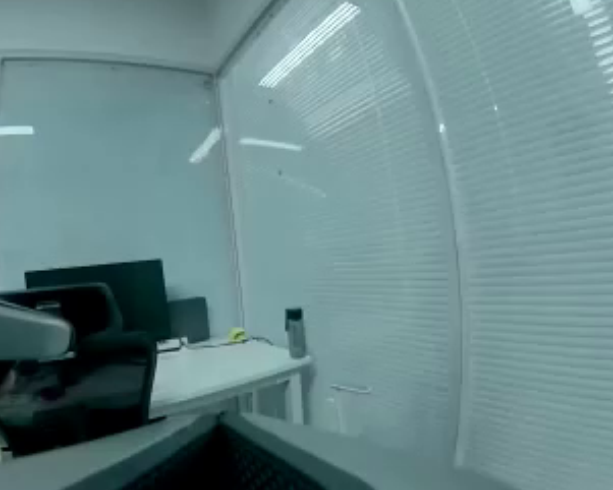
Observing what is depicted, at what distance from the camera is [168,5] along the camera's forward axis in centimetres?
156.3

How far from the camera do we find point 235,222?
1.68 metres

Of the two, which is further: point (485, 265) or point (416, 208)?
point (416, 208)

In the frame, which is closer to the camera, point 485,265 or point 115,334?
point 115,334

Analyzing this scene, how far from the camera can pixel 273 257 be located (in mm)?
1442

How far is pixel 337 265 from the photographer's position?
1.16 meters

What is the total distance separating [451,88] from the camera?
2.585ft

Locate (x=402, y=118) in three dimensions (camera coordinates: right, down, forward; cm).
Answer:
(29.8, -37.5, 91.6)

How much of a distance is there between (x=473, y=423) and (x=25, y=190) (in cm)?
193.0

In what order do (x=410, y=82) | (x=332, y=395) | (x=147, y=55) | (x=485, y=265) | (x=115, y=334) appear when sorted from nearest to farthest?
(x=115, y=334), (x=485, y=265), (x=410, y=82), (x=332, y=395), (x=147, y=55)

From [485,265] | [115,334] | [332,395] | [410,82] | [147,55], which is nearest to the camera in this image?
[115,334]

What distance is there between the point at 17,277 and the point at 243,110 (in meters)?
1.42

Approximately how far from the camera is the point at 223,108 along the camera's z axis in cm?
171.8

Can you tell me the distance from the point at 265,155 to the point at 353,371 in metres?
1.02

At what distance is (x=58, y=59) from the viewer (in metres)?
1.14

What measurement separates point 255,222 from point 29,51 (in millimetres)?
1531

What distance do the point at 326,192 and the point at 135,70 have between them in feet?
4.30

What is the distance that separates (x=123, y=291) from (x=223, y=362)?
0.54 metres

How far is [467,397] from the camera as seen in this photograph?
794 mm

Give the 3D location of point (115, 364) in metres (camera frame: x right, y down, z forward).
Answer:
(-0.486, 0.320, 0.655)

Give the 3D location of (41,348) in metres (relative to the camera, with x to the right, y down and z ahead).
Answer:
(-0.144, 0.059, 0.123)

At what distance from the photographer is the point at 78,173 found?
1189 millimetres

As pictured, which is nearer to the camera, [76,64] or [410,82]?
[410,82]
